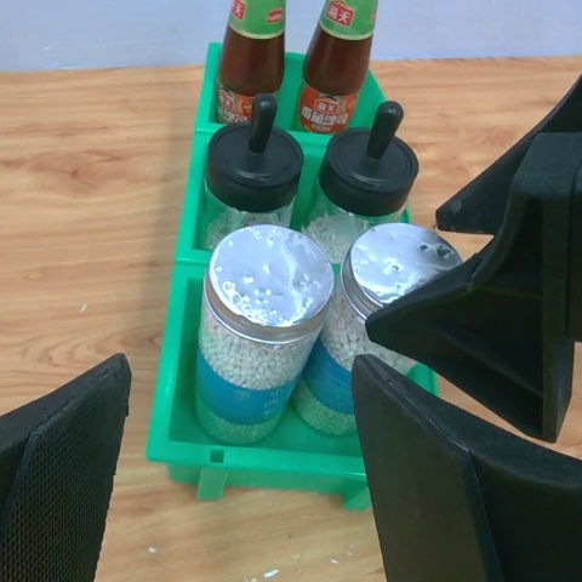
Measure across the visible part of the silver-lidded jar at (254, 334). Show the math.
True span ~ 5.1 cm
Endpoints: (201, 320), (309, 350)
Span in pixels = sqrt((309 - 201)**2 + (350 - 320)**2) = 112 px
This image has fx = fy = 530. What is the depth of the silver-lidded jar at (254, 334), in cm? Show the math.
Depth = focal length * true span / span in pixels = 530 * 5.1 / 112 = 24.1 cm
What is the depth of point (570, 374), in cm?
16.1
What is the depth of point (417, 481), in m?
0.099
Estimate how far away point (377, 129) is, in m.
0.318
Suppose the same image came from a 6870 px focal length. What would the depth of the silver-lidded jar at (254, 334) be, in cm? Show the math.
Depth = focal length * true span / span in pixels = 6870 * 5.1 / 112 = 312.8 cm
